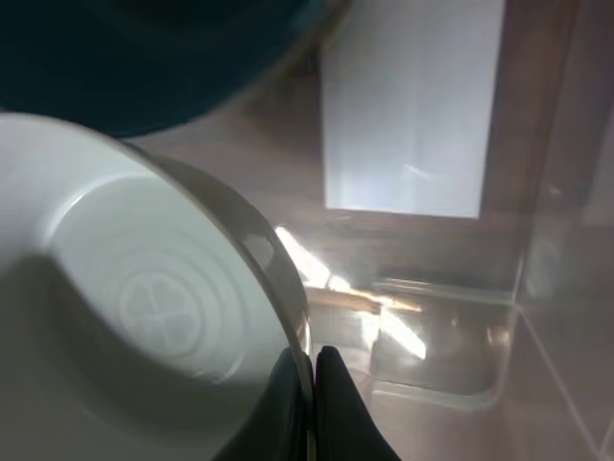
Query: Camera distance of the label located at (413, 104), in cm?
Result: Around 17.9 cm
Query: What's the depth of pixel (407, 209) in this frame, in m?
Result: Around 0.200 m
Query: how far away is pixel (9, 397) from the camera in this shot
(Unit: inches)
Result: Around 5.3 in
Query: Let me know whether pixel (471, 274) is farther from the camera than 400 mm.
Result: No
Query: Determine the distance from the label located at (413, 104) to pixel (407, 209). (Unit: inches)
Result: Around 1.9 in
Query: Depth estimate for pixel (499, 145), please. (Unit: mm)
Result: Around 177 mm
